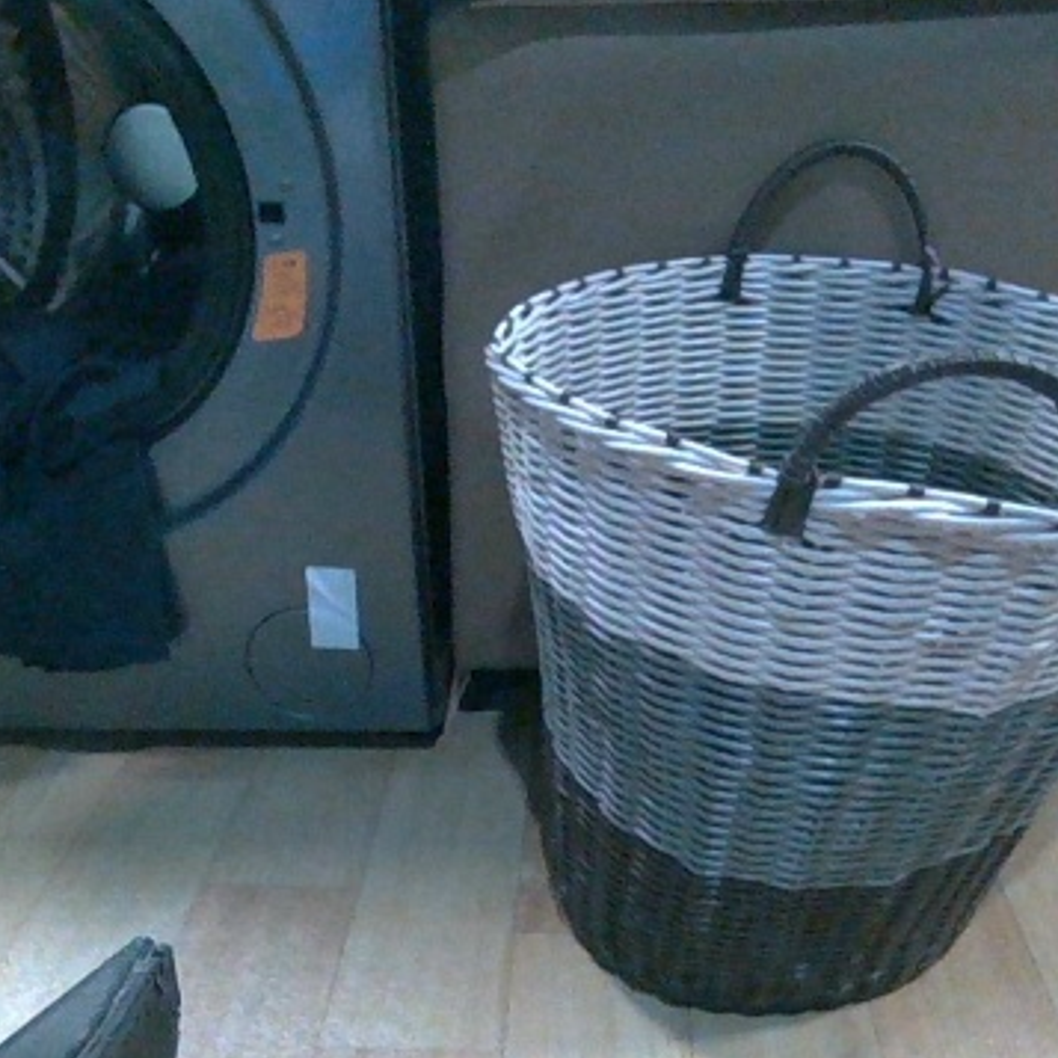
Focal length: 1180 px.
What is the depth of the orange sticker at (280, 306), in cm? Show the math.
Real size ~ 5.9 cm
Opposite edges: (280, 253), (280, 339)
Apparent size = 339 - 253 = 86 px
Distance = focal length * real size / apparent size = 1180 * 5.9 / 86 = 81.0 cm
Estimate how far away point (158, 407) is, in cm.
89.7
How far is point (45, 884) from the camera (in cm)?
89.2
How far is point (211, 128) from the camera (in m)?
0.783
